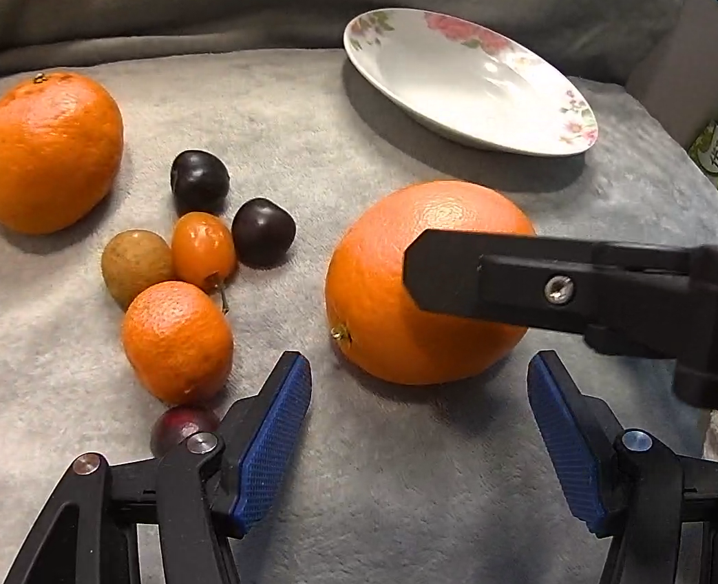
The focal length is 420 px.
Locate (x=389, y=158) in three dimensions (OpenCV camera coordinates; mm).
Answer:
(15, -70, 214)

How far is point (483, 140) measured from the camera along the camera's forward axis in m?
0.189

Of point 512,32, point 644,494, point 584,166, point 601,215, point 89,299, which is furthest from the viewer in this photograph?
point 512,32

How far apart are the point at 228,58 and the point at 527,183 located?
20.7 centimetres

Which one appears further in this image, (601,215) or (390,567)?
(601,215)

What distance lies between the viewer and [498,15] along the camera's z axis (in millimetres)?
288

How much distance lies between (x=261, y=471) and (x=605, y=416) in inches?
2.96

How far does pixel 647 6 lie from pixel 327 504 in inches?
19.99

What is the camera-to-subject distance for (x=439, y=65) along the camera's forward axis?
0.905 feet

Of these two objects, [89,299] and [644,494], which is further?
[89,299]

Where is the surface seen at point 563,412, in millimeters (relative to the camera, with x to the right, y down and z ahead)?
(44, 28, 84)

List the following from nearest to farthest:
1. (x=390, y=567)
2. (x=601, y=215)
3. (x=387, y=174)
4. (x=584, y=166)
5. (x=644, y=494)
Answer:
(x=644, y=494), (x=390, y=567), (x=387, y=174), (x=601, y=215), (x=584, y=166)

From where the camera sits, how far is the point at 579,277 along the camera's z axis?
6.4 cm

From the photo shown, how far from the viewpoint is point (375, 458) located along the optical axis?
127mm

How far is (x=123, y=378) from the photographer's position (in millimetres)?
125

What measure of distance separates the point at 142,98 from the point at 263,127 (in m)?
0.077

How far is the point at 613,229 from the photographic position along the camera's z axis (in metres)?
0.222

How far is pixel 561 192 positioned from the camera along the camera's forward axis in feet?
0.760

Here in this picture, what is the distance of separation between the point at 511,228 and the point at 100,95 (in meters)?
0.165

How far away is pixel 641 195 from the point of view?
25.8cm

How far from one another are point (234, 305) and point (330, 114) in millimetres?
131

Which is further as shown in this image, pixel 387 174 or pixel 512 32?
pixel 512 32

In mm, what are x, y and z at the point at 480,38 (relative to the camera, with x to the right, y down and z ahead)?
(93, -205, 287)
